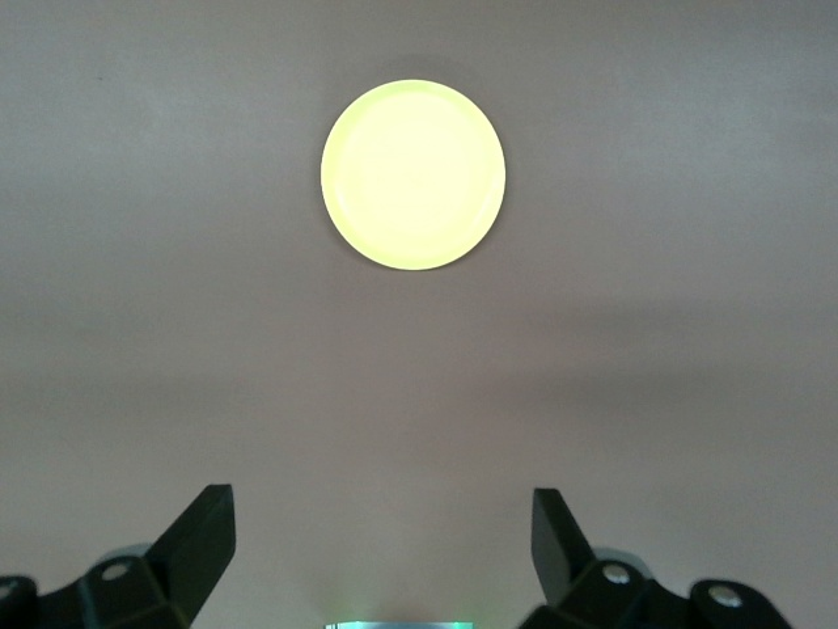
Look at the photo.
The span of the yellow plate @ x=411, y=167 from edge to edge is 183 millimeters.
